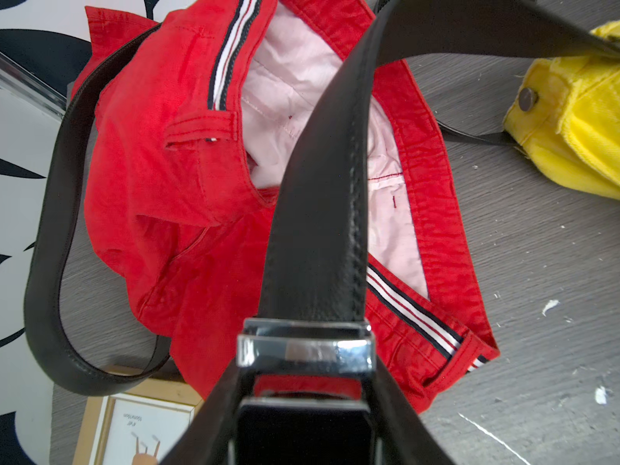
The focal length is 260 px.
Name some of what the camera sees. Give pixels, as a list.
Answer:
- silver buckle [305, 350]

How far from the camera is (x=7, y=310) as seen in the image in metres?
0.334

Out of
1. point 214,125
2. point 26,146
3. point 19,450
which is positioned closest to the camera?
point 214,125

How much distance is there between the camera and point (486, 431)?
0.204m

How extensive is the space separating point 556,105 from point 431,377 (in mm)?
198

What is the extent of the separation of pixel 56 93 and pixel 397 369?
678 millimetres

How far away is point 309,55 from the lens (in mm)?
212

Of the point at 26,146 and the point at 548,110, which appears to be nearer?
the point at 548,110

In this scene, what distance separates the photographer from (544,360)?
0.208 meters

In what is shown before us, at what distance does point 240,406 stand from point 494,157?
29.3 centimetres

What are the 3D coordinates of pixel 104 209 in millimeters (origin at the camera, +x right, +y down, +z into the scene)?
(-148, -16, 180)

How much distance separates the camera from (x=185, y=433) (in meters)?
0.064

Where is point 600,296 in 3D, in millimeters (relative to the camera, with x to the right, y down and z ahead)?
(224, 46, 212)

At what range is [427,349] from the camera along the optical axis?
0.195 meters

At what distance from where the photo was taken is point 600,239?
221mm

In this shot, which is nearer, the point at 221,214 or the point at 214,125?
the point at 214,125

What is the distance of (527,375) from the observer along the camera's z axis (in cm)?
20.8

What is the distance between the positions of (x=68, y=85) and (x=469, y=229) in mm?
674
